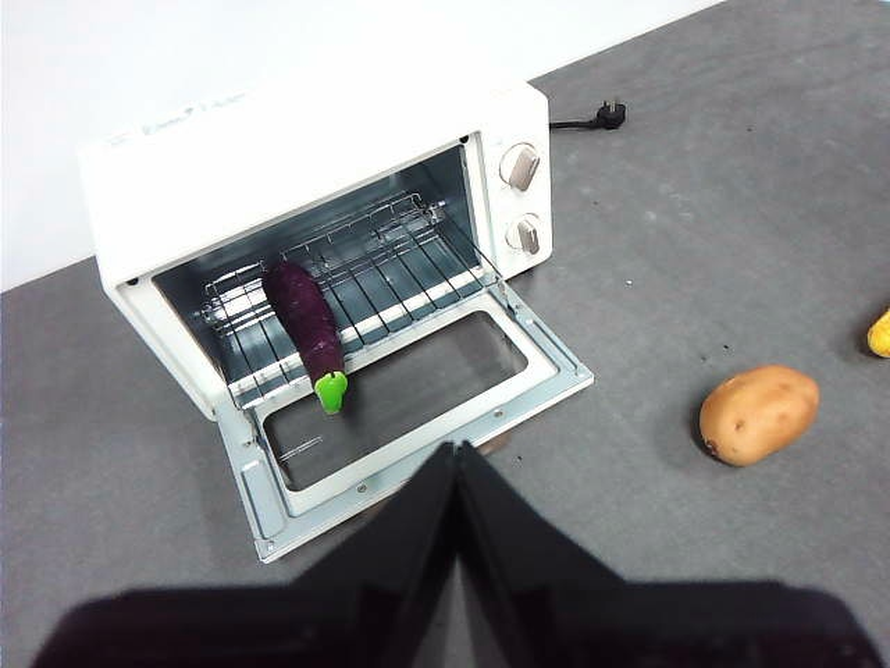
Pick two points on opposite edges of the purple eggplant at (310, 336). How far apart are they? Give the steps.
Physical size ≈ 3.7 cm
Opposite edges: (295, 344), (335, 323)
Size in the image = √((335 − 295)² + (344 − 323)²) = 45 px
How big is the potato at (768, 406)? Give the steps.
Physical size ≈ 9.0 cm
Opposite edges: (704, 439), (815, 384)
Size in the image = √((815 − 704)² + (439 − 384)²) = 124 px
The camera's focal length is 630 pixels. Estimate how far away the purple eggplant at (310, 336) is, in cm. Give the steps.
Depth = focal length × physical size / size in the image = 630 × 3.7 / 45 = 51.8 cm
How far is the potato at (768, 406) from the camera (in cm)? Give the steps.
Depth = focal length × physical size / size in the image = 630 × 9.0 / 124 = 45.7 cm
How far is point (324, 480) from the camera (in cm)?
49.8
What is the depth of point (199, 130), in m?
0.541
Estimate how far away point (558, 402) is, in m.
0.558
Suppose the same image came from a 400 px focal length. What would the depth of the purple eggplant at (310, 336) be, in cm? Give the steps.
Depth = focal length × physical size / size in the image = 400 × 3.7 / 45 = 32.9 cm
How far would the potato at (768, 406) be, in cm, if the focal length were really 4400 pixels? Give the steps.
Depth = focal length × physical size / size in the image = 4400 × 9.0 / 124 = 319.4 cm
